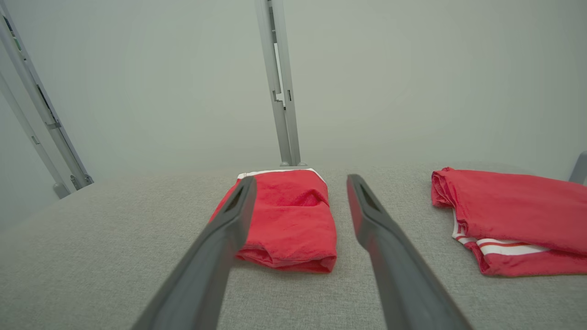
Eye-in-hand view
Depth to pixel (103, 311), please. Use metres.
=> approximately 0.242 m
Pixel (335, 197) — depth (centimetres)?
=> approximately 37.1 cm
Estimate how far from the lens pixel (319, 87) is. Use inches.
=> approximately 28.5 in
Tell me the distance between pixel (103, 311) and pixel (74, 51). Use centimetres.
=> approximately 104.7 cm
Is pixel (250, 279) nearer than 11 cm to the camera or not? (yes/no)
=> no
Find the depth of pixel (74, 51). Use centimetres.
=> approximately 82.5 cm
